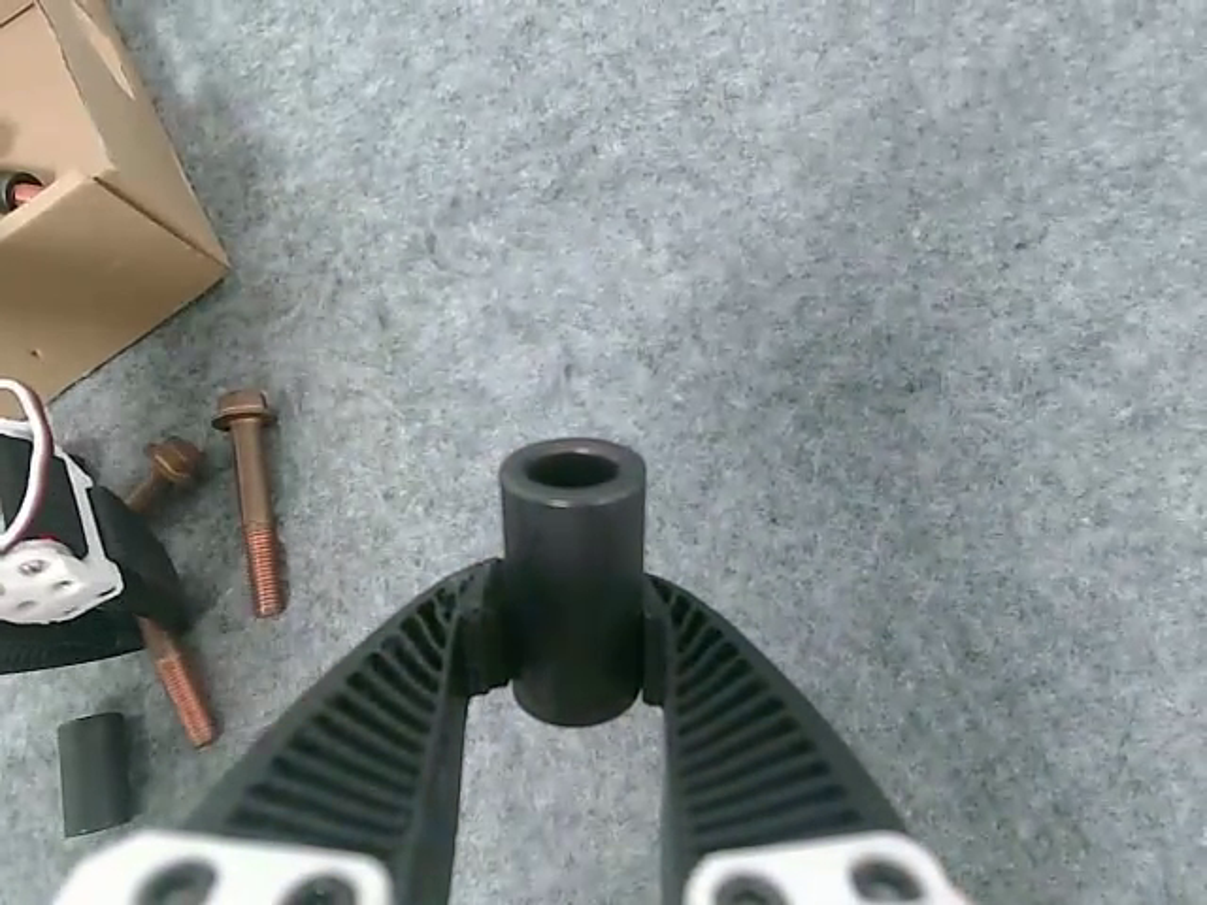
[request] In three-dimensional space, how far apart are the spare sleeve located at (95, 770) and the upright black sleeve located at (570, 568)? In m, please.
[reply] The spare sleeve located at (95, 770) and the upright black sleeve located at (570, 568) are 0.227 m apart.
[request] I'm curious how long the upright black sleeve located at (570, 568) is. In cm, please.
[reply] The overall length of the upright black sleeve located at (570, 568) works out to 4.3 cm.
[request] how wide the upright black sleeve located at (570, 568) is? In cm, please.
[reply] The real width of the upright black sleeve located at (570, 568) is roughly 1.9 cm.
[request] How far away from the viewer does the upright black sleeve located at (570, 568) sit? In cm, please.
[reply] The depth of the upright black sleeve located at (570, 568) is 11.5 cm.
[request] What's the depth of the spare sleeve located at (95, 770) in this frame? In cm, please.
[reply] The spare sleeve located at (95, 770) appears at a camera distance of 26.1 cm.
